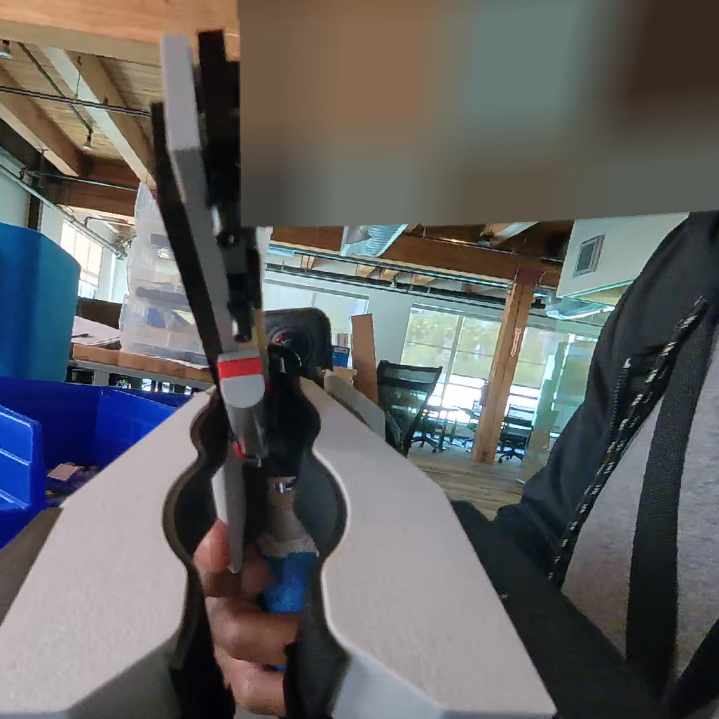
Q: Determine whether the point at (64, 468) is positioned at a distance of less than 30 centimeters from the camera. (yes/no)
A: No
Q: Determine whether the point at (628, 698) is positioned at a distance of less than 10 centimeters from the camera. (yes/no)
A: Yes
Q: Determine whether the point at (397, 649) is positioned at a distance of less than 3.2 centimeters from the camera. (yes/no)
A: No
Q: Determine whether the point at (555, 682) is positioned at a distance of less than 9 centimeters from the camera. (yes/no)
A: Yes
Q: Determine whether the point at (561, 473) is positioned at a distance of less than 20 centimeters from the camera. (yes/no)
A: No
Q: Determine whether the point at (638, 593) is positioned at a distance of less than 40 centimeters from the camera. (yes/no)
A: Yes
